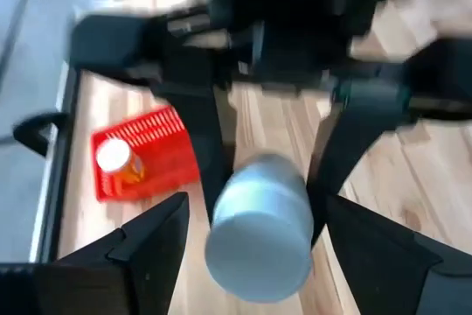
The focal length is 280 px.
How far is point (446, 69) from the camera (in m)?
0.097
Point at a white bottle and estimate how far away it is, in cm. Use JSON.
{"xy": [258, 258], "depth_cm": 7.8}
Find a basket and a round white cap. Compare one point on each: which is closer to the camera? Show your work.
Basket: pixel (156, 135), depth ~ 44.0 cm
Round white cap: pixel (114, 151), depth ~ 37.3 cm
Compare the depths: 37.3 < 44.0
Closer: round white cap
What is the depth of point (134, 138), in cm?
43.2
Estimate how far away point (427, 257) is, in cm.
6.1
